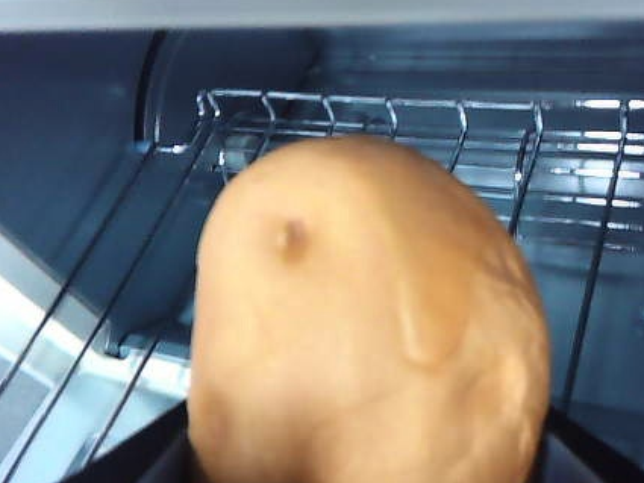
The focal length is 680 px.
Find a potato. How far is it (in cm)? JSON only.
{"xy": [368, 389], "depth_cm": 8.8}
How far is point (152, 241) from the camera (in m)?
0.240
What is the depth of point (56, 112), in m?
0.206
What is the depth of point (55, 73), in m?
0.204
